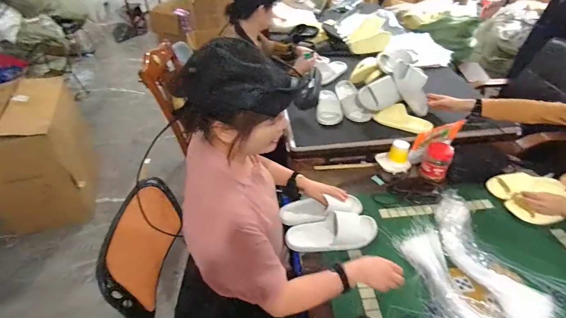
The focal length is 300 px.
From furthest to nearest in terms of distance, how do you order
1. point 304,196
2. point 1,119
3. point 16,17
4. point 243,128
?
point 16,17 → point 1,119 → point 304,196 → point 243,128

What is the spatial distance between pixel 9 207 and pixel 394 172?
1.88 meters

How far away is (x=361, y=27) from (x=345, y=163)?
955 millimetres

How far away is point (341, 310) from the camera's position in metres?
0.77

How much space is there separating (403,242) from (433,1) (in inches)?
73.93

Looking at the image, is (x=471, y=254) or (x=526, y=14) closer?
(x=471, y=254)

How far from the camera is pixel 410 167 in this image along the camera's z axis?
1.07 metres

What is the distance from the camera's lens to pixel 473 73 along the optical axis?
197.4cm

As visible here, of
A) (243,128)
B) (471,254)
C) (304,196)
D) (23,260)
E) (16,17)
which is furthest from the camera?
(16,17)

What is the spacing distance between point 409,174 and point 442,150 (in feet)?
0.46

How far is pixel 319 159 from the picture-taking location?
3.864 feet

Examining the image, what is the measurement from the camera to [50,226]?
1661 millimetres

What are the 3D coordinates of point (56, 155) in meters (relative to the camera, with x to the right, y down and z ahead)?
(-1.198, -0.018, 1.596)

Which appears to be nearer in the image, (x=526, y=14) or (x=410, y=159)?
(x=410, y=159)

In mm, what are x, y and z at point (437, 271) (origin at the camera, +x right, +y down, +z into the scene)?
(425, 310, 832)

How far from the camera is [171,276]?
1.46 m

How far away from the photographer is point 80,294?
1406 millimetres

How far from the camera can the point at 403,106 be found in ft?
3.88

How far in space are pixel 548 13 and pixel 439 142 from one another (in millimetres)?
1183

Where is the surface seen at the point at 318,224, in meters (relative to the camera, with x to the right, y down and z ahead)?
(0.113, 0.208, 0.958)

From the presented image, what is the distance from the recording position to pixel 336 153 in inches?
46.79

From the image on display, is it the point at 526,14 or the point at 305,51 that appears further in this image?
the point at 526,14

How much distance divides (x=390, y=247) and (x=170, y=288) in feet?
3.39
